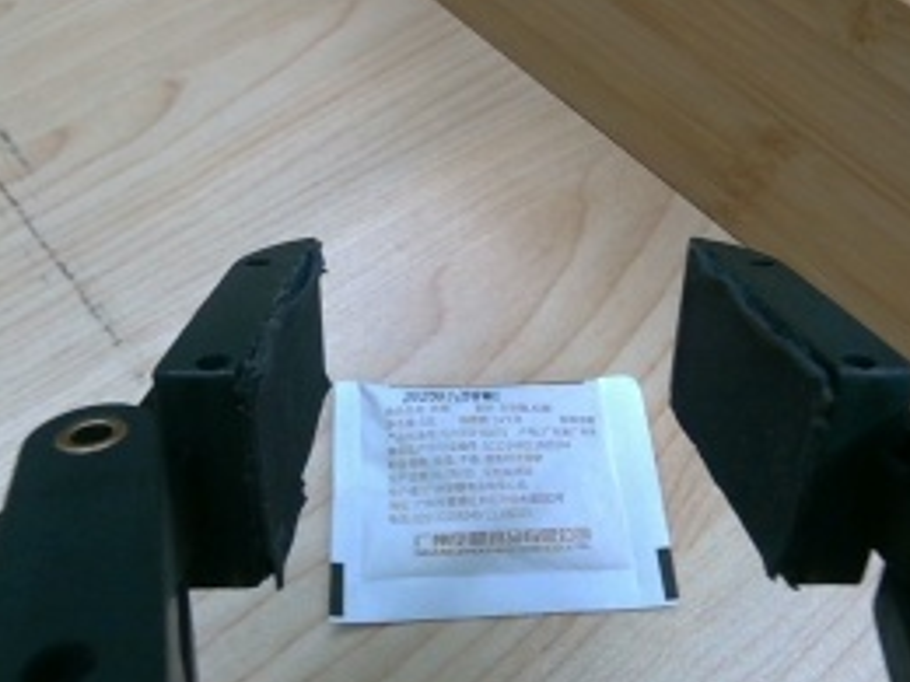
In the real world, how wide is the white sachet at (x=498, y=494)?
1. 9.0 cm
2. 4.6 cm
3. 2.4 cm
2.

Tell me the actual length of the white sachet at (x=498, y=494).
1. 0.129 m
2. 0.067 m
2.

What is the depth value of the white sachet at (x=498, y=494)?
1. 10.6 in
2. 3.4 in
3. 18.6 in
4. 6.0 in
4.

